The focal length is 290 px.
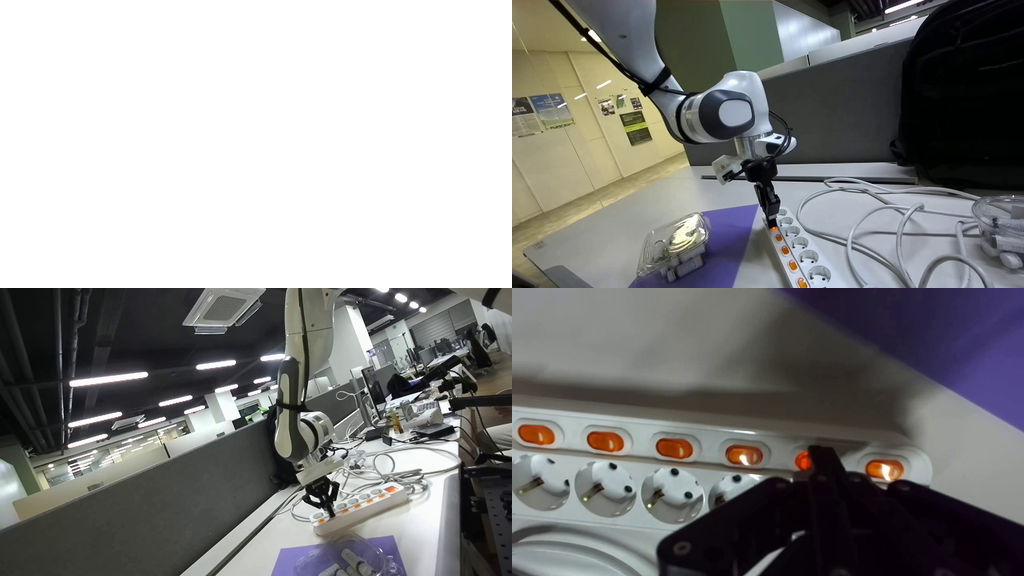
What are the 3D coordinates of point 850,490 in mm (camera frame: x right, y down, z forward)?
(33, 23, 120)

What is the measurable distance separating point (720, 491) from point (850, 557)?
13.2 cm

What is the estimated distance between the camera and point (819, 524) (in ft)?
0.297

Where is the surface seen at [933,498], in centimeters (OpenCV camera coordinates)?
(6.3, 2.5, 11.3)

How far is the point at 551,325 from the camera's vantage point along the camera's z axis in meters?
0.198

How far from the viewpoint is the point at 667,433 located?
0.567ft

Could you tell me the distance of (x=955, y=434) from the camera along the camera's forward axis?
213 millimetres

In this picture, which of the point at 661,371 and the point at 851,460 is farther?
the point at 661,371

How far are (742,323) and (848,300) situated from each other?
7.0cm

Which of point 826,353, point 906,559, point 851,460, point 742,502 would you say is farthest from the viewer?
point 826,353

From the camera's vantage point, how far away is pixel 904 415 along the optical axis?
210mm

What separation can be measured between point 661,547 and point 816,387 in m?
0.151

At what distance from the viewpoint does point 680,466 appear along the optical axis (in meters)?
0.179

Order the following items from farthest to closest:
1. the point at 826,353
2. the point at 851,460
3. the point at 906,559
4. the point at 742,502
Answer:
the point at 826,353 > the point at 851,460 > the point at 742,502 > the point at 906,559

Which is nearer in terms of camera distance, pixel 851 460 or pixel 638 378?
pixel 851 460

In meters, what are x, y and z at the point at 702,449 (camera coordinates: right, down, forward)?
(-0.040, 0.010, 0.176)

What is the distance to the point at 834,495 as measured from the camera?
110mm

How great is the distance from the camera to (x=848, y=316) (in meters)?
0.192

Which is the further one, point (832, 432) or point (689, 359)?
point (689, 359)

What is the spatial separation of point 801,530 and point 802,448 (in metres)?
0.058

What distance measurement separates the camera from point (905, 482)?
122 mm

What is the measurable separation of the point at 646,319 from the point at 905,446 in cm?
18.4

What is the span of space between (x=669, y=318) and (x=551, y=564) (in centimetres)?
22.4
